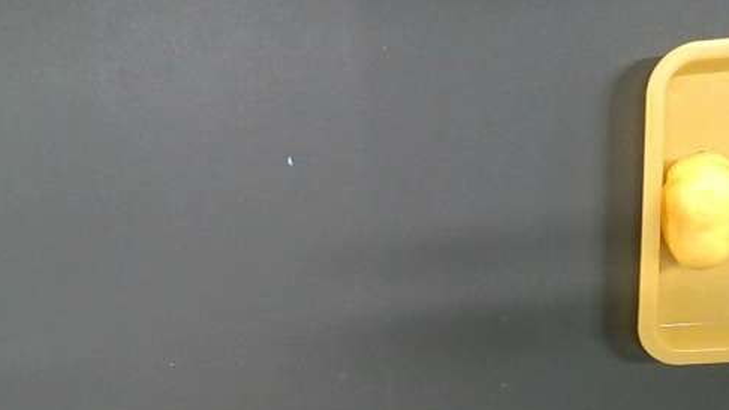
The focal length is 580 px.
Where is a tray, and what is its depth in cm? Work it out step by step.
Position in the image: (714, 92)
Opposite edges: (711, 41), (711, 361)
Size in pixels = 361 - 41 = 320 px
Actual size: about 26.0 cm
Distance = focal length * actual size / size in pixels = 580 * 26.0 / 320 = 47.1 cm
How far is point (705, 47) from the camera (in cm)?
43.6
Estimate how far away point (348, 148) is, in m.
0.495
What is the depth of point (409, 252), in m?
0.511
